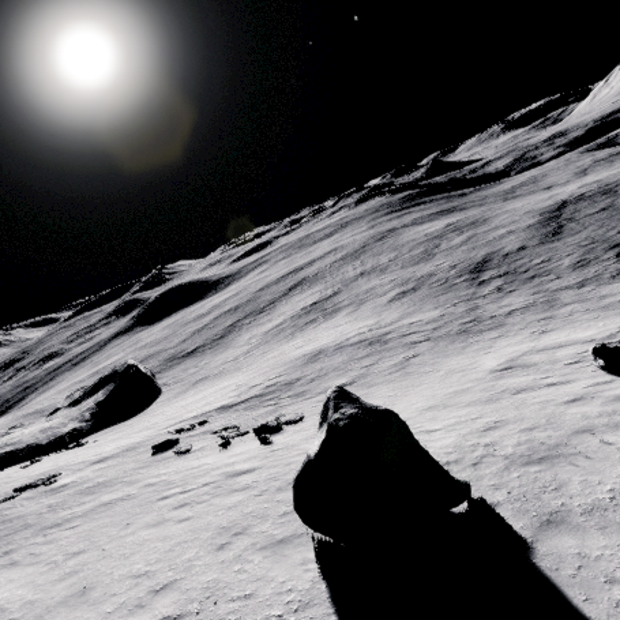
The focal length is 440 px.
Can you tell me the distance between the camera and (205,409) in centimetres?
2845

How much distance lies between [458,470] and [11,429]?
197 feet

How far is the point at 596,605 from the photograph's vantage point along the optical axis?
6.04m

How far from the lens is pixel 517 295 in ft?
107

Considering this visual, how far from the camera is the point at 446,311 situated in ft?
110

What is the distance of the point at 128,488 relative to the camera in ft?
50.9

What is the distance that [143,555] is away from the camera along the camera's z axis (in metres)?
10.1

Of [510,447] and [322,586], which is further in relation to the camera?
[510,447]

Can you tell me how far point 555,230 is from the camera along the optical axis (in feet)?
146

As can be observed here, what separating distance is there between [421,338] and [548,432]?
16.5m

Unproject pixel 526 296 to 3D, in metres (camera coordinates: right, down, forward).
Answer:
(15.02, -1.05, 31.55)

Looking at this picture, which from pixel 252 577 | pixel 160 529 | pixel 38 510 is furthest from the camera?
pixel 38 510

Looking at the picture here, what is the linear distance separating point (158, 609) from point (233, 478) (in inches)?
210

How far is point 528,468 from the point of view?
32.2ft

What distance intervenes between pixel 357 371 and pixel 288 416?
6841mm

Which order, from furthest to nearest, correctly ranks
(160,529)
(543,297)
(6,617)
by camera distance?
1. (543,297)
2. (160,529)
3. (6,617)

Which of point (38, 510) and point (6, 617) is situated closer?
point (6, 617)

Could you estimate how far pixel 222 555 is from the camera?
9.26 meters

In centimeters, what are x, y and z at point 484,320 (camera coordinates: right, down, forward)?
(1080, 60, 2815)

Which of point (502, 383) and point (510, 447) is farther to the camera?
point (502, 383)

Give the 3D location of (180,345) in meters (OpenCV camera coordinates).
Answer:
(-23.75, 6.33, 78.67)

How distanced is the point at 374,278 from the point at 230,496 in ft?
157

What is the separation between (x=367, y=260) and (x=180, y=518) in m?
62.8
